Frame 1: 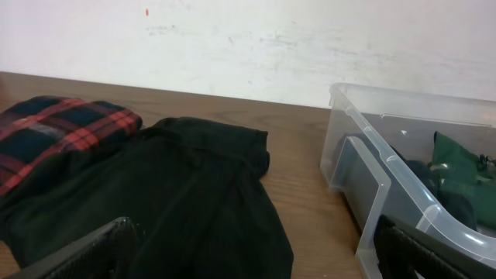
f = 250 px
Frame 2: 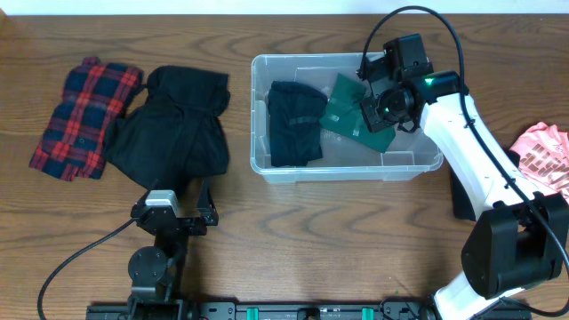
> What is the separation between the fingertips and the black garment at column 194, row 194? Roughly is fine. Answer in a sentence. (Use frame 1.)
The gap from the gripper tips to the black garment at column 194, row 194 is around 7 inches.
